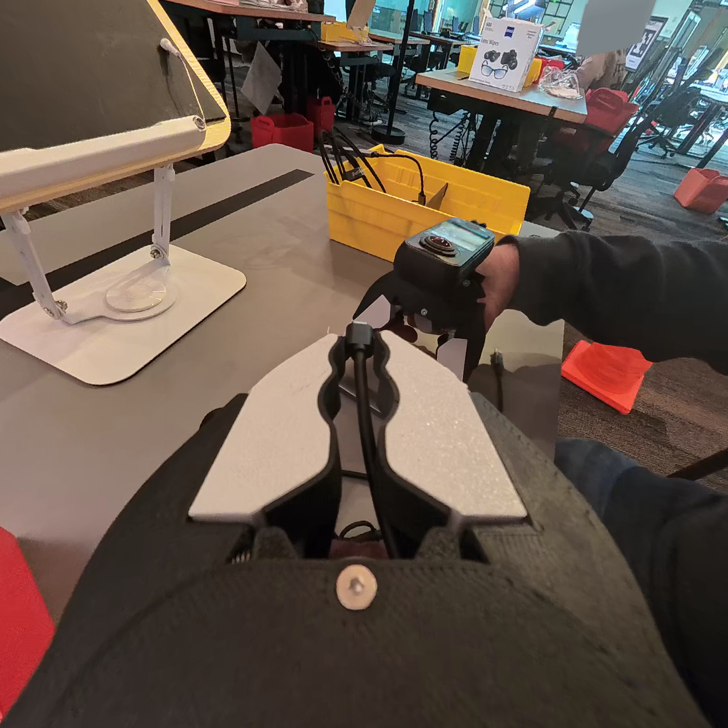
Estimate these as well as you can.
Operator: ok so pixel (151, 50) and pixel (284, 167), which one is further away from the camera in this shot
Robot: pixel (284, 167)
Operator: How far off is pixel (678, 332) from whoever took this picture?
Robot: 322 millimetres
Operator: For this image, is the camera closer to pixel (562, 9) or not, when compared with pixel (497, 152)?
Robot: no
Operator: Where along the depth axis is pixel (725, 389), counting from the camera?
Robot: 1541 millimetres
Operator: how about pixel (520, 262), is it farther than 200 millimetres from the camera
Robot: yes
